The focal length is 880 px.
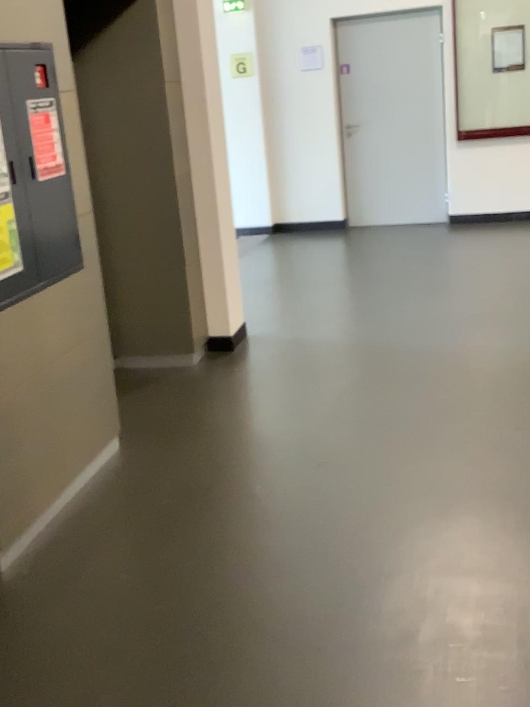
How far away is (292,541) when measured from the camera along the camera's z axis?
312 centimetres

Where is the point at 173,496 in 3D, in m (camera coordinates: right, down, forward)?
(-0.36, 0.56, 3.53)

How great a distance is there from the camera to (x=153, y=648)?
2.62 m

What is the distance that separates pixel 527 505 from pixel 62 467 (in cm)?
175

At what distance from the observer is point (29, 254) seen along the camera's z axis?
10.7 feet

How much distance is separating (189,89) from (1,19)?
1.88 meters

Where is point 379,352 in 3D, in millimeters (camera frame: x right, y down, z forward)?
(638, -7, 4971)

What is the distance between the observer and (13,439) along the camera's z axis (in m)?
3.15

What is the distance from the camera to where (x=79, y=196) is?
3666 millimetres

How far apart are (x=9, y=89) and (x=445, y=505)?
2.17 m

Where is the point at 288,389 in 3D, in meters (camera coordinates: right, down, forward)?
(0.12, 0.18, 4.56)

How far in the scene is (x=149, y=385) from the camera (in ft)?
15.7

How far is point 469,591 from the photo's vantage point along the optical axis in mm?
2765

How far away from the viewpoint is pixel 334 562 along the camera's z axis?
9.77ft

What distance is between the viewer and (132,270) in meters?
4.92

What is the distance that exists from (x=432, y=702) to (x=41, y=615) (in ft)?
4.03
